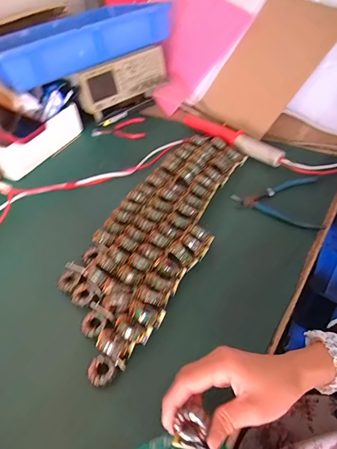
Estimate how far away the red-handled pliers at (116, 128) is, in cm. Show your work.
Edges: (93, 130), (144, 121)
True size parallel to the image plane ≈ 12.2 cm
Size in pixels = √((144 − 93)² + (130 − 121)²) = 52 px
Focal length ≈ 330 px
Depth = focal length × true size ÷ size in pixels = 330 × 12.2 ÷ 52 = 77.4 cm
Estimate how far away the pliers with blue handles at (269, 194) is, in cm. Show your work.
Edges: (231, 197), (321, 227)
True size parallel to the image plane ≈ 16.4 cm
Size in pixels = √((321 − 231)² + (227 − 197)²) = 95 px
Depth = focal length × true size ÷ size in pixels = 330 × 16.4 ÷ 95 = 57.0 cm
